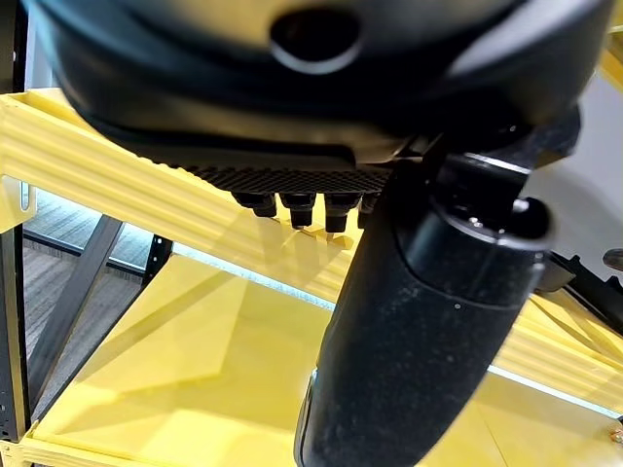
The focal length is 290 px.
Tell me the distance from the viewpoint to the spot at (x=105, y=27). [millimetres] Close to 42 mm.
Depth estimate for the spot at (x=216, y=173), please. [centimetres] About 7.1 cm.
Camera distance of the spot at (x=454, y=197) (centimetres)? Close to 5.9 cm.
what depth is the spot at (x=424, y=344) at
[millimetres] That's 69 mm.
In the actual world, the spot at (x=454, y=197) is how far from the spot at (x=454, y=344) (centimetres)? I'd say 3.4 cm.
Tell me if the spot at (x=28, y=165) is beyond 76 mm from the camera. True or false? true
